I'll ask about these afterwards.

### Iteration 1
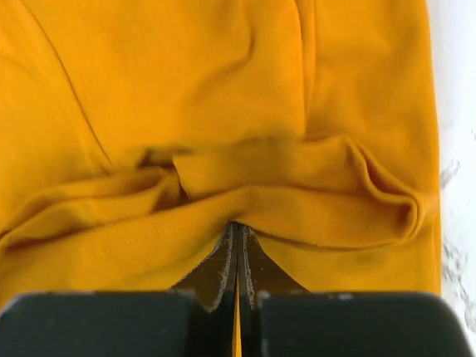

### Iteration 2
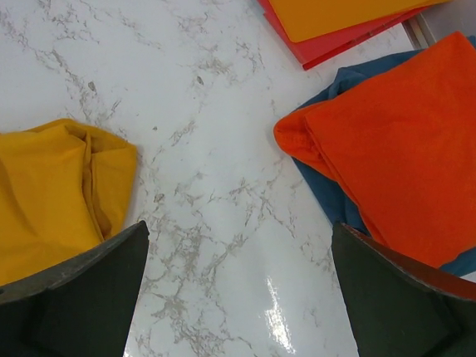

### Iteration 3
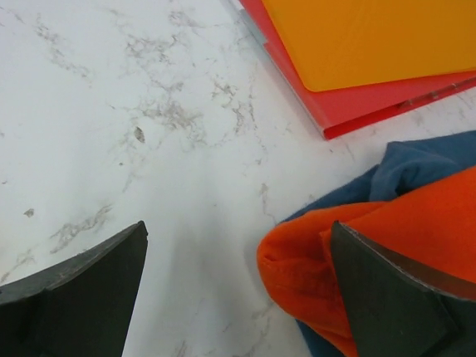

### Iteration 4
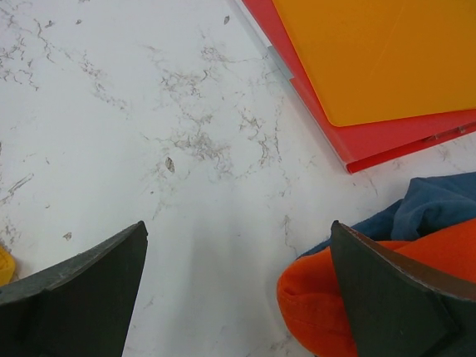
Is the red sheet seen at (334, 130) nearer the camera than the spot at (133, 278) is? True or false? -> false
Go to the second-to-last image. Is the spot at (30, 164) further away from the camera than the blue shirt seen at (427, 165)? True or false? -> true
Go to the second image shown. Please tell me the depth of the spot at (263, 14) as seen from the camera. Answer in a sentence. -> By my estimate, the spot at (263, 14) is 40.5 cm from the camera.
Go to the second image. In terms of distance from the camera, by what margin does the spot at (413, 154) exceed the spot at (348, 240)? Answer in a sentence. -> With the spot at (348, 240) set to zero depth, the spot at (413, 154) sits at 18.9 cm.
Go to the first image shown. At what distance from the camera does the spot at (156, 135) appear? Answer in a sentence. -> The distance from the camera to the spot at (156, 135) is 13.4 cm.
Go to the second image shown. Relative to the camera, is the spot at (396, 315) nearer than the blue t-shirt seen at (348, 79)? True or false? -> true
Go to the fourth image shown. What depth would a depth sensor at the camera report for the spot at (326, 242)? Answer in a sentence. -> The camera depth at the spot at (326, 242) is 20.4 cm.
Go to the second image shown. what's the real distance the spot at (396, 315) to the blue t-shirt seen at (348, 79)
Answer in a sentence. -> The direct distance between the spot at (396, 315) and the blue t-shirt seen at (348, 79) works out to 29.4 cm.
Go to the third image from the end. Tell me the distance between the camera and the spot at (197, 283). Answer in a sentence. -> The range from the camera to the spot at (197, 283) is 32.8 cm.
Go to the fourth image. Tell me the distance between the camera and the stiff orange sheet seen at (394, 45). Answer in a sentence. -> The camera depth at the stiff orange sheet seen at (394, 45) is 28.1 cm.
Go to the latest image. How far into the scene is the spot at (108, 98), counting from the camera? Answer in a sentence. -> The camera is separated from the spot at (108, 98) by 26.6 cm.
